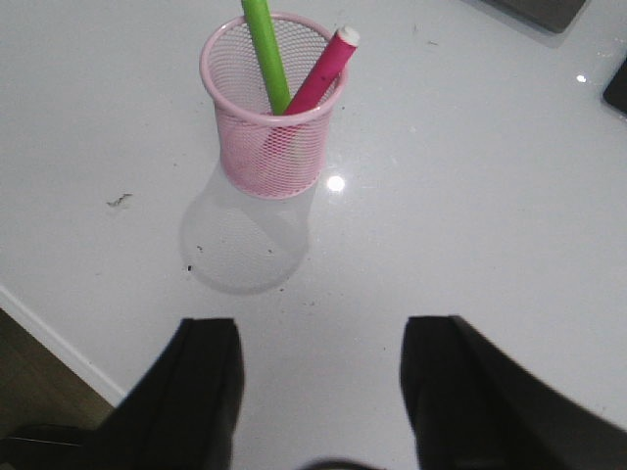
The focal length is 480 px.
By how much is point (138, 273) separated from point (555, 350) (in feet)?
0.937

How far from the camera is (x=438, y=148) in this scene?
39.6 centimetres

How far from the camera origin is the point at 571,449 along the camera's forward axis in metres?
0.070

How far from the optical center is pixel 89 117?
0.381m

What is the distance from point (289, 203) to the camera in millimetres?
361

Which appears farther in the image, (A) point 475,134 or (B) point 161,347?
(A) point 475,134

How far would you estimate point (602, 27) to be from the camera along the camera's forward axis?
0.481m

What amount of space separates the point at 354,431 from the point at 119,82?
321 millimetres

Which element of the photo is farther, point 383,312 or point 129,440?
point 383,312

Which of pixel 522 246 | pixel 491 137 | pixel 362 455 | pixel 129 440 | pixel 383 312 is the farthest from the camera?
pixel 491 137

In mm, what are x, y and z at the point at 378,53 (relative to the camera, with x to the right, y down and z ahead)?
(62, -154, 439)

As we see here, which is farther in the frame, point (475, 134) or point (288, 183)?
point (475, 134)

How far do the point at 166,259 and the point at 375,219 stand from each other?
0.153 metres

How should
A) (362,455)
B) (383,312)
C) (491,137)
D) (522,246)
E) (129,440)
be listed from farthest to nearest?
(491,137), (522,246), (383,312), (362,455), (129,440)

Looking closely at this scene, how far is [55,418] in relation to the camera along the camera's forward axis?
3.095 feet

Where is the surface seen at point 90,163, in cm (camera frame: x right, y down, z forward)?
(-16.4, -4.5, 36.2)

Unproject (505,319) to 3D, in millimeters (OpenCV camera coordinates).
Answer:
(134, 66, 334)

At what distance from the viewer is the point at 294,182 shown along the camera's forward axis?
13.71 inches

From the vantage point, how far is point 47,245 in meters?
0.331

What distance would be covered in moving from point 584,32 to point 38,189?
1.660ft

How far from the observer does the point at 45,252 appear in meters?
0.328

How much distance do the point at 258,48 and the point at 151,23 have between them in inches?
7.14

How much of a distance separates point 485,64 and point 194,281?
12.74 inches
